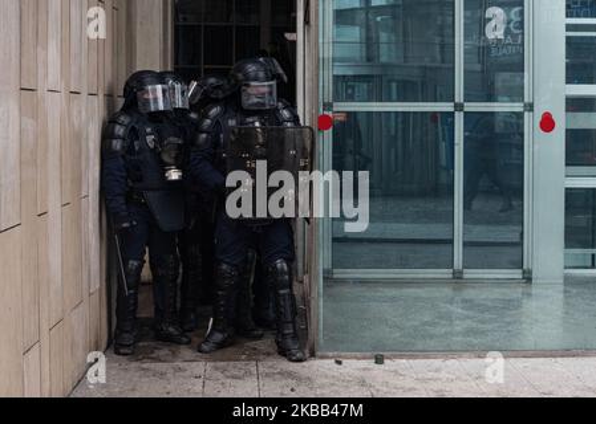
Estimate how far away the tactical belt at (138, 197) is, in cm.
1225.0
